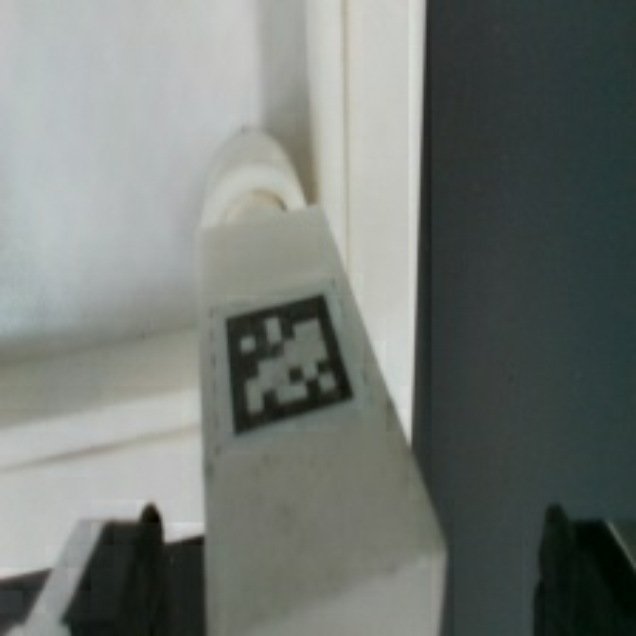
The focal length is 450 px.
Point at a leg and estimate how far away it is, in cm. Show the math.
Pixel: (308, 398)
Endpoints: (205, 425), (395, 421)
Size in pixels = √((395 − 205)² + (425 − 421)²) = 190 px
True size ≈ 3.0 cm
Distance = focal length × true size / size in pixels = 450 × 3.0 / 190 = 7.1 cm
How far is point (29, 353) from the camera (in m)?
0.146
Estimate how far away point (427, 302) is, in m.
0.168
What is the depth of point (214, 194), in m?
0.121
